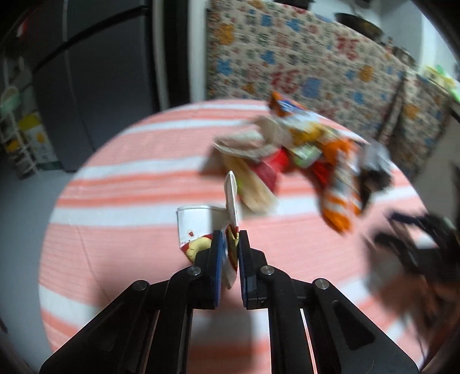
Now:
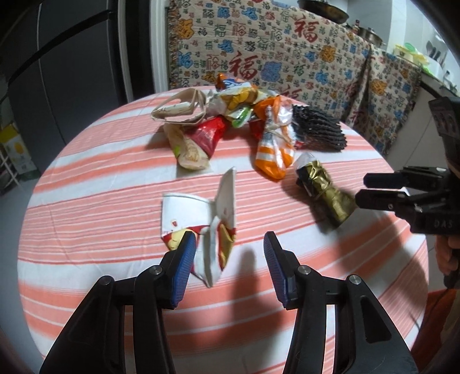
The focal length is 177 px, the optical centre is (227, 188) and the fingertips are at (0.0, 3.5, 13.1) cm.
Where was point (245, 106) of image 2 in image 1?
[312, 143]
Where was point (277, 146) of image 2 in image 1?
[347, 197]
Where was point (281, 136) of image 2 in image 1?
[350, 185]
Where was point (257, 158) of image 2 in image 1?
[327, 207]
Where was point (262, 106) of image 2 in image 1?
[332, 148]
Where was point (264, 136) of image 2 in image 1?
[334, 182]
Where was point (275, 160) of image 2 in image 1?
[347, 214]
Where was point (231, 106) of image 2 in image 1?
[298, 143]
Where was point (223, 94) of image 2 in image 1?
[293, 127]
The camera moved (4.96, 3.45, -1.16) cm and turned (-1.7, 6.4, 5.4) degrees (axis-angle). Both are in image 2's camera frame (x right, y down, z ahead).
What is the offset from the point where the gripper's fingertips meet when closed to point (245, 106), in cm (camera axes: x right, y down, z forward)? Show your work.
In image 1: (312, 143)
Lens distortion: too large to triangulate
Estimated depth: about 20.6 cm
Right of the camera: about 2.3 cm
Down from the camera: about -10.3 cm
Offset = (right, down, depth) - fingertips = (2.3, -10.3, 20.6) - (0.0, 3.5, 13.1) = (2.3, -13.8, 7.5) cm
Between the fingers? no
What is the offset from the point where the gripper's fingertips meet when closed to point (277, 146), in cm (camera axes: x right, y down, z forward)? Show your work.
In image 1: (347, 197)
Lens distortion: too large to triangulate
Estimated depth: about 19.2 cm
Right of the camera: about 5.7 cm
Down from the camera: about -4.8 cm
Offset = (right, down, depth) - fingertips = (5.7, -4.8, 19.2) - (0.0, 3.5, 13.1) = (5.7, -8.3, 6.1) cm
Between the fingers? no
